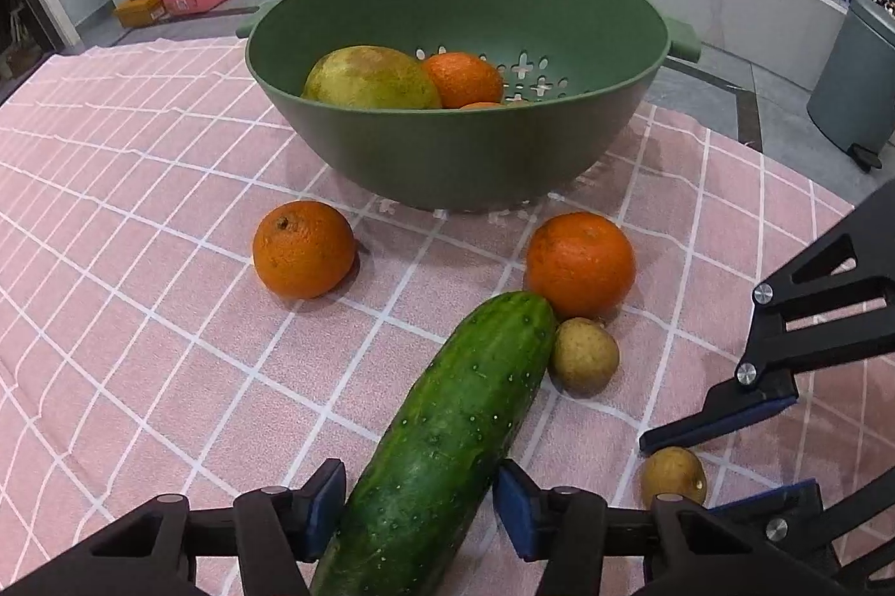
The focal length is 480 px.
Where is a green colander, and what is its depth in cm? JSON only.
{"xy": [575, 43], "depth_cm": 23.3}
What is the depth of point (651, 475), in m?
0.149
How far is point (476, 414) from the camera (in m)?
0.144
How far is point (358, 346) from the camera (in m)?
0.197
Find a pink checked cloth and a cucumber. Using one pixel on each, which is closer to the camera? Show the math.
Pink checked cloth: at (104, 354), depth ≈ 21.1 cm
Cucumber: at (413, 503), depth ≈ 13.4 cm
Depths: 13.4 < 21.1
Closer to the camera: cucumber
